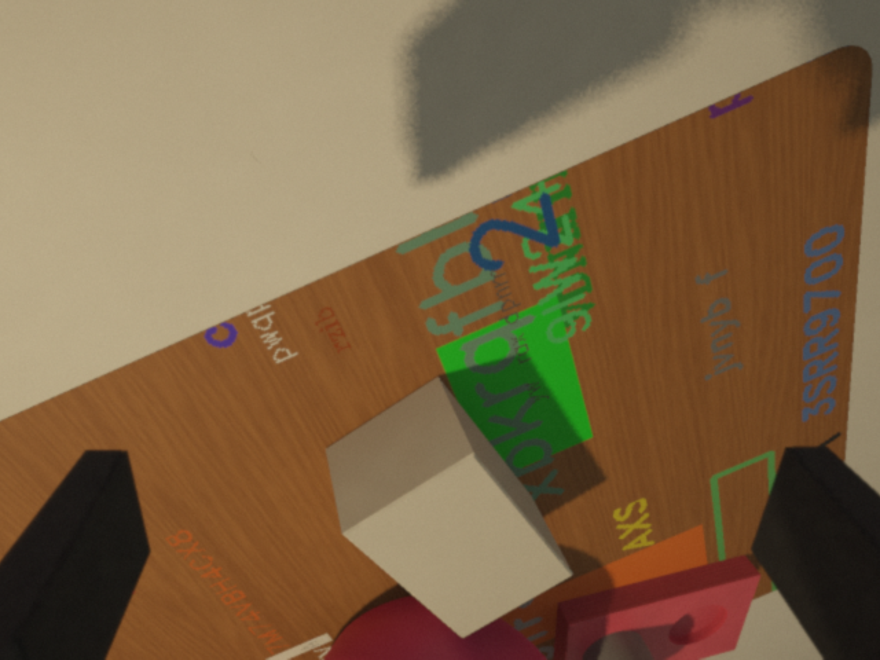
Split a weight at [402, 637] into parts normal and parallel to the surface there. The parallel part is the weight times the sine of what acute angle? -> 69 deg
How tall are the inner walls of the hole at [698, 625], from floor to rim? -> 5mm
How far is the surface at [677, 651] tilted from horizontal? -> 2 deg
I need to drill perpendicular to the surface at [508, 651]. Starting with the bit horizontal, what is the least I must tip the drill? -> 10 deg
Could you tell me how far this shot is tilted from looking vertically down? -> 36 deg
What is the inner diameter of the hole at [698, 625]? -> 32mm
